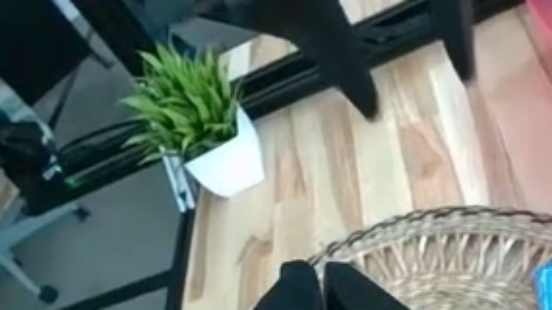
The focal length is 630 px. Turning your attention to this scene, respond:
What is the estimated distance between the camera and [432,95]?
2.016 feet

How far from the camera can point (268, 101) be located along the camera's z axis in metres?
0.730

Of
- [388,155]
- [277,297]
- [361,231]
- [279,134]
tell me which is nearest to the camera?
[277,297]

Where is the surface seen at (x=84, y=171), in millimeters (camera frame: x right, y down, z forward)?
(-255, 22, 834)

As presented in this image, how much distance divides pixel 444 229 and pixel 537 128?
0.390 feet

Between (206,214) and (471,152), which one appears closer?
(471,152)

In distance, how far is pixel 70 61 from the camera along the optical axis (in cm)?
335.1

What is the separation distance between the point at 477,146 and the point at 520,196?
7.2 centimetres

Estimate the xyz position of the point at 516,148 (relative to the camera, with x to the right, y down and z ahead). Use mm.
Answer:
(196, -5, 518)

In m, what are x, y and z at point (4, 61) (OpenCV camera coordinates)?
(-1.366, -0.470, 3.180)

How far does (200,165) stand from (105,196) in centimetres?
193.2

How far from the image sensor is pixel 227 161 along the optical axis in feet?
2.042

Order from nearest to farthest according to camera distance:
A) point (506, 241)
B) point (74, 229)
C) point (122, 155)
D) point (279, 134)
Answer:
1. point (506, 241)
2. point (279, 134)
3. point (122, 155)
4. point (74, 229)

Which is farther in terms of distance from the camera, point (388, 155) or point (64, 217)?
point (64, 217)

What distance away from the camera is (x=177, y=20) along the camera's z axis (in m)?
0.277

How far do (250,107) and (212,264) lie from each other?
20.9 cm

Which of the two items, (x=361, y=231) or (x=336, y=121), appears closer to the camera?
(x=361, y=231)

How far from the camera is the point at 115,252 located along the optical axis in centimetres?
215.6

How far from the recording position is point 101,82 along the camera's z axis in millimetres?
3234

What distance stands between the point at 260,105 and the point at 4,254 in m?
1.875

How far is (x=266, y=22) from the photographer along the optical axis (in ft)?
0.874

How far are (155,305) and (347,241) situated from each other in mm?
1439

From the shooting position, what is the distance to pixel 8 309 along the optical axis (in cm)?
224.8
